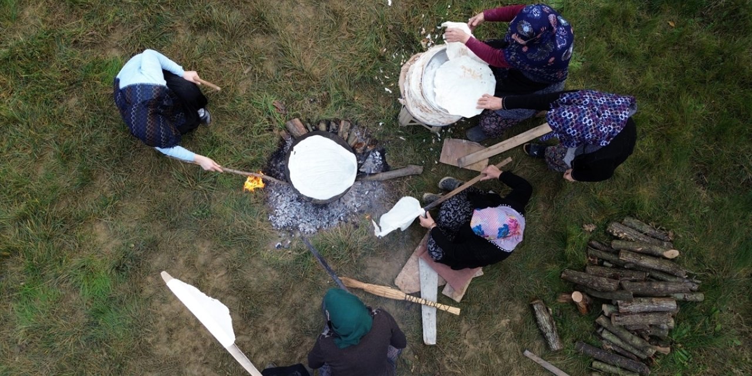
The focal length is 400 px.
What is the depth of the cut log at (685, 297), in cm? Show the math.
Opposite edges: (670, 296), (704, 296)
Actual size ≈ 38.9 cm
Size in the image = 704 - 670 = 34 px
Distance from the camera = focal length × actual size / size in the image = 400 × 38.9 / 34 = 457.6 cm
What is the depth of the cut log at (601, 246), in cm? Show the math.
Opposite edges: (587, 242), (615, 251)
Actual size ≈ 34.1 cm
Size in the image = √((615 - 587)² + (251 - 242)²) = 29 px
Distance from the camera = focal length × actual size / size in the image = 400 × 34.1 / 29 = 470.3 cm
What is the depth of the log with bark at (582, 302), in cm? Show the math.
Opposite edges: (573, 291), (587, 313)
Actual size ≈ 29.8 cm
Size in the image = √((587 - 573)² + (313 - 291)²) = 26 px
Distance from the camera = focal length × actual size / size in the image = 400 × 29.8 / 26 = 458.5 cm
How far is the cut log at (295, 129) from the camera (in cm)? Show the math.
Opposite edges: (291, 119), (301, 136)
Actual size ≈ 21.6 cm
Size in the image = √((301 - 291)² + (136 - 119)²) = 20 px
Distance from the camera = focal length × actual size / size in the image = 400 × 21.6 / 20 = 432.0 cm
